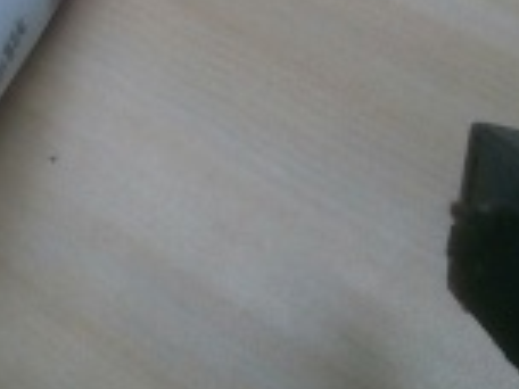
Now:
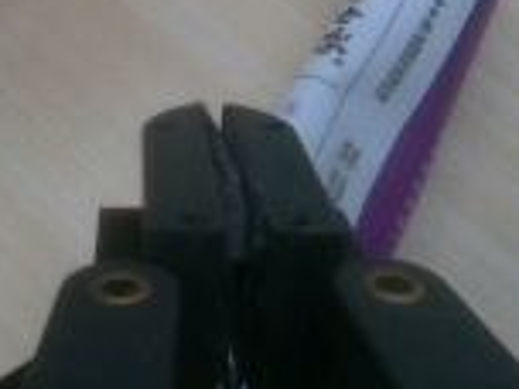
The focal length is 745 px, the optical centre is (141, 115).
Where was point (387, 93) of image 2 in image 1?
out of view
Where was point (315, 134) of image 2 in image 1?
out of view
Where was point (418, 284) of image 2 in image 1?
on the gripper
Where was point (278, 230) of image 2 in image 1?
on the gripper
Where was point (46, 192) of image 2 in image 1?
out of view
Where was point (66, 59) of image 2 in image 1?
out of view
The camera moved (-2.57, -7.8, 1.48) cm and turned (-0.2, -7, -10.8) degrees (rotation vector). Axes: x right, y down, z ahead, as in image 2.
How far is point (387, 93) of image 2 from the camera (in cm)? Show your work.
Match in image 1: out of view, so can't triangulate
Depth by eye ≈ 14.8 cm
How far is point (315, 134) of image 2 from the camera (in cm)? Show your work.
Match in image 1: out of view, so can't triangulate
Depth by eye ≈ 14.0 cm
